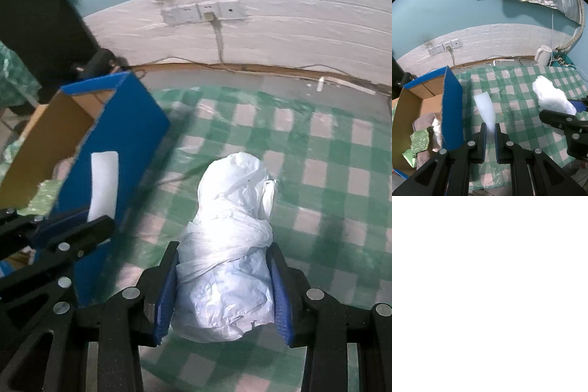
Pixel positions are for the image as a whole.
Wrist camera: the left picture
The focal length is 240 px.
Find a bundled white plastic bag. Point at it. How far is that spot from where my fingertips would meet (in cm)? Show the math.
Where the fingertips would meet: pixel (224, 255), depth ≈ 12.9 cm
Bundled white plastic bag: pixel (229, 248), depth ≈ 9.0 cm
Ahead = object depth − fingertip depth = 9.0 − 12.9 = -3.9 cm
Right of the fingertips ≈ 0.1 cm
Down from the fingertips ≈ -1.4 cm
Straight-line distance = √(ahead² + right² + down²) = √((-3.9)² + 0.1² + (-1.4)²) = 4.1 cm
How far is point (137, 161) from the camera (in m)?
0.307
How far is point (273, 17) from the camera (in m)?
0.652
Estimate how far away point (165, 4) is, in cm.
71.0
